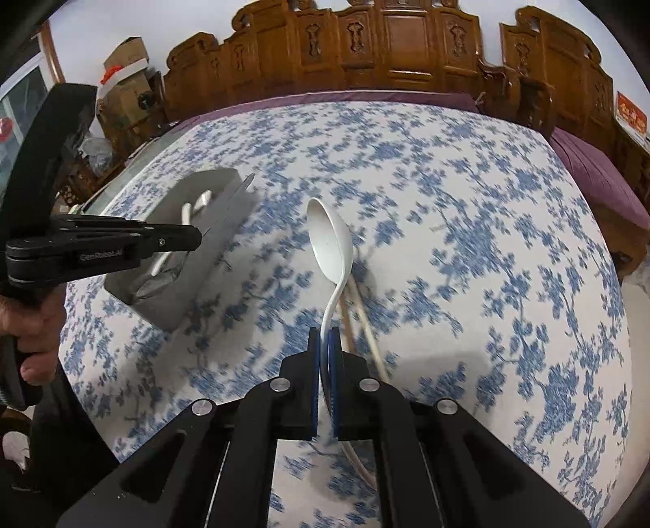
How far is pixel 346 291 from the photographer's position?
21.7 centimetres

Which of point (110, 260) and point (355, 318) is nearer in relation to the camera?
point (110, 260)

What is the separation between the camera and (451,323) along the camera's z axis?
18.2cm

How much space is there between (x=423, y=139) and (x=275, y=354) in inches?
15.56

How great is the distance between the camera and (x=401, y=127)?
39.4 cm

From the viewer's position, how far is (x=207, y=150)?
49.9 cm

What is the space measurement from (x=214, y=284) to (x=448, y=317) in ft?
0.756

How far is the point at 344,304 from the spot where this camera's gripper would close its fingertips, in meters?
0.081

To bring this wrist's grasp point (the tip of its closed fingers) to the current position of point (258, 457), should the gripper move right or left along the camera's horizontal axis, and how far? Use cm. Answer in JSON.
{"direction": "left", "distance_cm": 1.8}

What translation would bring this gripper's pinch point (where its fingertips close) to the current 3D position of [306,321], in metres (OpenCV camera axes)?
(-0.015, 0.003, 0.079)

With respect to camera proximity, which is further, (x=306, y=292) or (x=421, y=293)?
(x=306, y=292)

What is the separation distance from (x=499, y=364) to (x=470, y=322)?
45mm

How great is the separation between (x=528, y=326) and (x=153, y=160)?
0.939 m

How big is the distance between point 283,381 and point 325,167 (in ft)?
1.062

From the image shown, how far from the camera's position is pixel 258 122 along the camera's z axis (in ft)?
1.785

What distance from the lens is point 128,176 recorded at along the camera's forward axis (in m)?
0.611

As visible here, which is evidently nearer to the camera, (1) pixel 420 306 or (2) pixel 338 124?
(1) pixel 420 306

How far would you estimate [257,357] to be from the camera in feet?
0.641

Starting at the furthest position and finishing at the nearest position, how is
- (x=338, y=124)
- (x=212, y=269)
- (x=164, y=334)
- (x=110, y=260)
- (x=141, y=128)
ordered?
(x=141, y=128) → (x=338, y=124) → (x=212, y=269) → (x=164, y=334) → (x=110, y=260)

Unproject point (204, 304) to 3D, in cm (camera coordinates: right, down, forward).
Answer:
(-12.3, 3.1, 23.7)

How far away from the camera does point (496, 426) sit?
12.5 cm

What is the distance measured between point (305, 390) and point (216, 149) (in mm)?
576

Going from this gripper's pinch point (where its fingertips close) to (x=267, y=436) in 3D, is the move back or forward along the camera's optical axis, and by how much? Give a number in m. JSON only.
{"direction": "back", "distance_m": 0.071}

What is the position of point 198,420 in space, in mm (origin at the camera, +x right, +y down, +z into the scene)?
(-39, 45, 60)

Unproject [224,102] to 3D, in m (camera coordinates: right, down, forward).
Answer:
(-0.637, -1.102, 1.238)

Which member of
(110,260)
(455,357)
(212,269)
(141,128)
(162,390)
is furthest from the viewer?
(141,128)

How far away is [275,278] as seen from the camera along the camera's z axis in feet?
0.786
